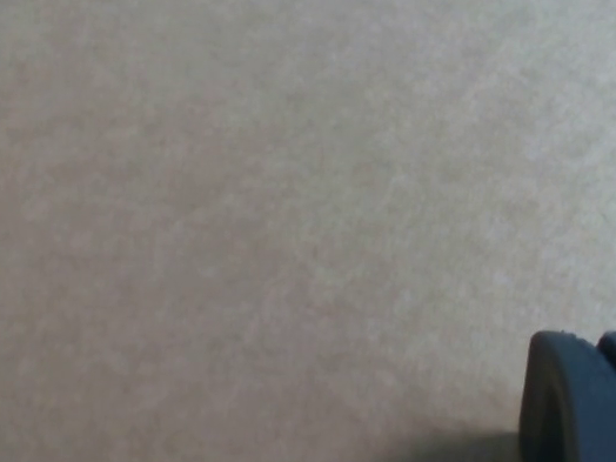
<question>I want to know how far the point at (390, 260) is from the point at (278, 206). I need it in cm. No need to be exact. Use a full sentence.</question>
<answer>The direct distance between the point at (390, 260) and the point at (278, 206) works out to 3 cm.</answer>
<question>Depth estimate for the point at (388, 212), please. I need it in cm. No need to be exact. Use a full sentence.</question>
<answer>The point at (388, 212) is at a depth of 18 cm.</answer>
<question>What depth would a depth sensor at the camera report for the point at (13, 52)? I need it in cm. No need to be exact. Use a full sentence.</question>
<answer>Seen from the camera, the point at (13, 52) lies at a depth of 20 cm.</answer>
